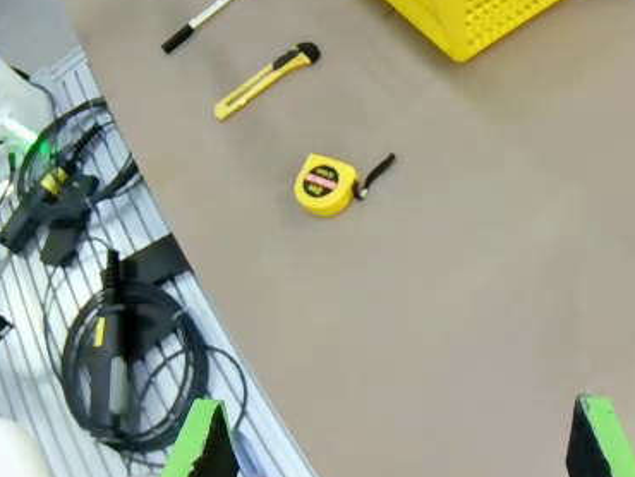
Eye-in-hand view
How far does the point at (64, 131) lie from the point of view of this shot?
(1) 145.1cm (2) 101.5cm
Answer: 2
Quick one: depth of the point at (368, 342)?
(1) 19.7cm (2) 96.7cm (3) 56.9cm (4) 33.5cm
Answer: 3
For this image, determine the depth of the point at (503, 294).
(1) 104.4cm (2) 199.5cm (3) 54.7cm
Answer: 3
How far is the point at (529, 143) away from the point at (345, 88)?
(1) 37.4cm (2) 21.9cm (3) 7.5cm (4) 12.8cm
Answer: 2
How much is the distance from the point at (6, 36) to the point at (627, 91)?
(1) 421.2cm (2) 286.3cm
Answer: 2
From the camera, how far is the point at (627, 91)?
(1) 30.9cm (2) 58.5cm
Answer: 2
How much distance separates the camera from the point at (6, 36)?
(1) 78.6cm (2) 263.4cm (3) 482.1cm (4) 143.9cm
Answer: 2
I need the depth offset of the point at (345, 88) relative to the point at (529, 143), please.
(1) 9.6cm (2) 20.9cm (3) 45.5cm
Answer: 1
